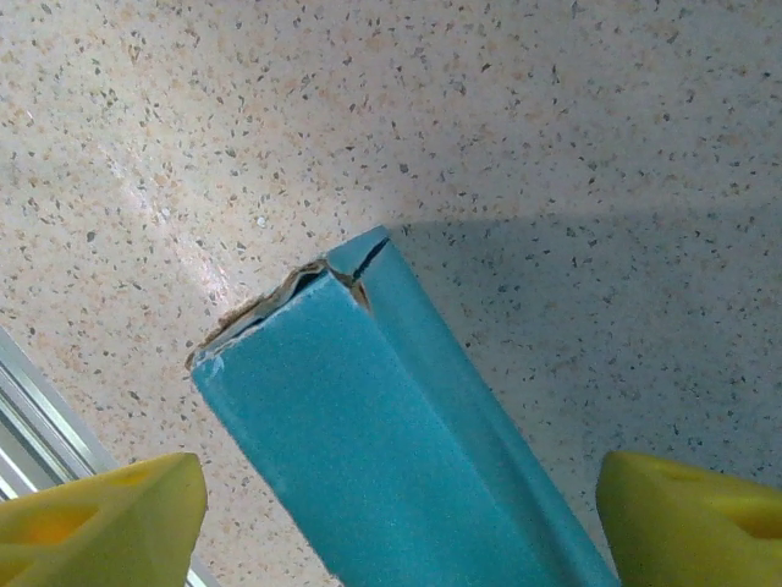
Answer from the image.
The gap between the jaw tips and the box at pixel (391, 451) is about 0.9 in.
